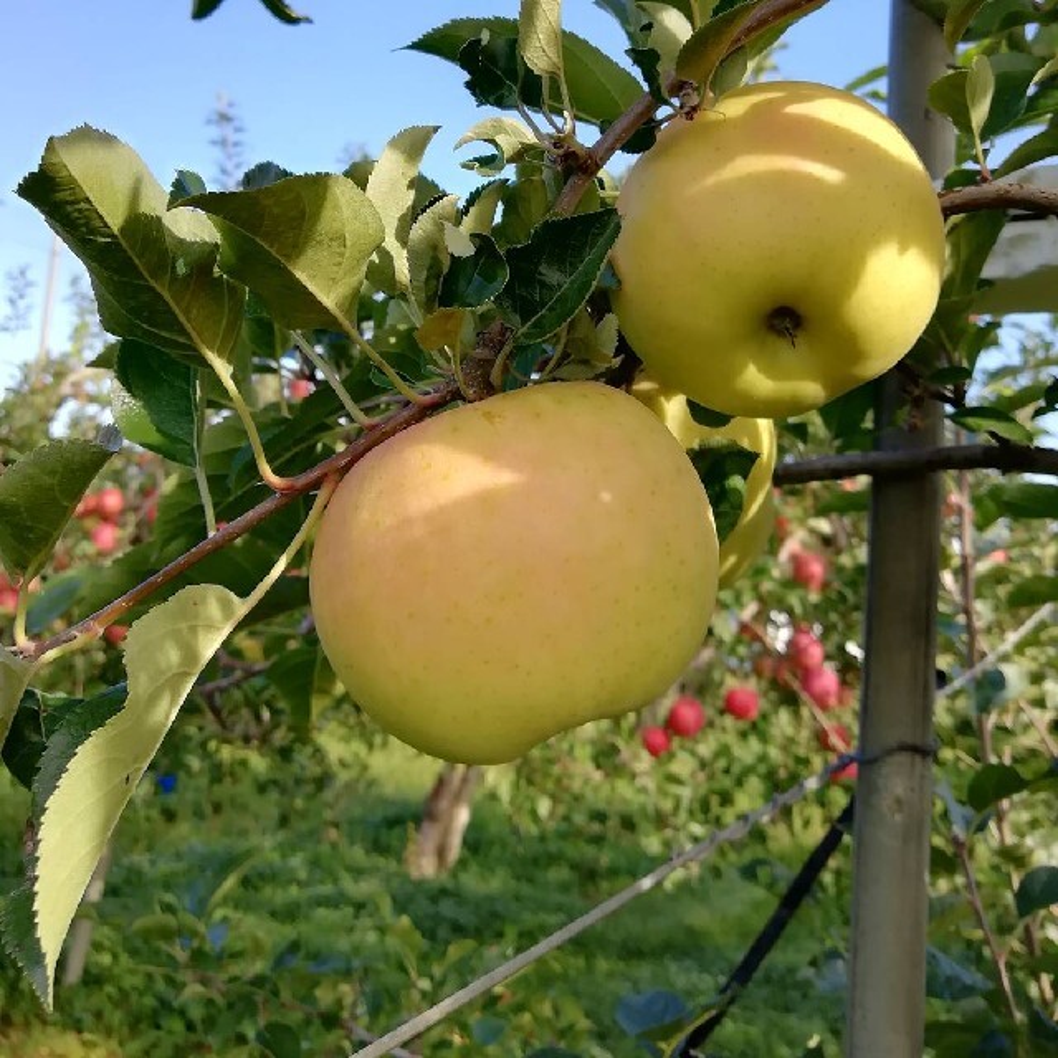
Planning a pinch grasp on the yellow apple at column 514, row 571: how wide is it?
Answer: Approximately 9.1 cm.
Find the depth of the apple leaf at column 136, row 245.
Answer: Approximately 39.4 cm.
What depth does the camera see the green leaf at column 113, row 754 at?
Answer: Approximately 36.8 cm.
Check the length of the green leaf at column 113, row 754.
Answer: Approximately 8.9 cm.
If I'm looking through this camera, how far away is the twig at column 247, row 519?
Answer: Approximately 40.5 cm.
